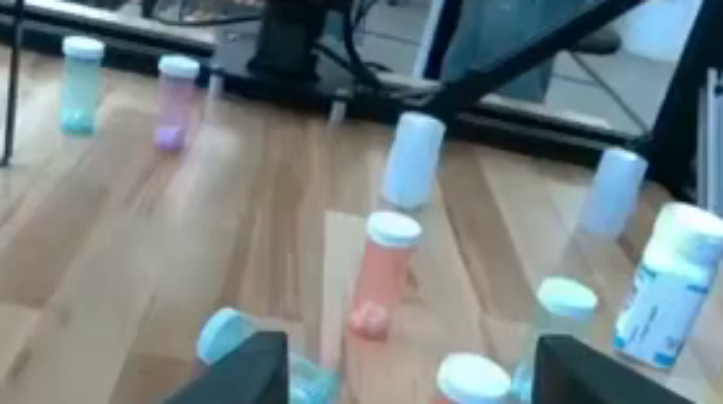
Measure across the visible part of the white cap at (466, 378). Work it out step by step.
Real size: about 2.5 cm
Edge pixels: (440, 365), (503, 397)
Size in pixels = sqrt((503 - 440)^2 + (397 - 365)^2) = 71 px
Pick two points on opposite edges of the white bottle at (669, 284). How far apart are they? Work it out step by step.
Real size: about 3.6 cm
Edge pixels: (639, 271), (703, 300)
Size in pixels = sqrt((703 - 639)^2 + (300 - 271)^2) = 70 px
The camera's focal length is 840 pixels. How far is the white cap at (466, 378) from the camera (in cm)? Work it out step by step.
Depth = focal length * real size / size in pixels = 840 * 2.5 / 71 = 29.6 cm
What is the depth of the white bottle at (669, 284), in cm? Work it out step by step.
Depth = focal length * real size / size in pixels = 840 * 3.6 / 70 = 43.2 cm
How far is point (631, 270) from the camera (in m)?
0.585
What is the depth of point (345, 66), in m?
0.753
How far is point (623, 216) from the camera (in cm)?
62.8
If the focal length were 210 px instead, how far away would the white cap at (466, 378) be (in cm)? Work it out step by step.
Depth = focal length * real size / size in pixels = 210 * 2.5 / 71 = 7.4 cm
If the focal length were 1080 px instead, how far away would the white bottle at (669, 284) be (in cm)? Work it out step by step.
Depth = focal length * real size / size in pixels = 1080 * 3.6 / 70 = 55.5 cm
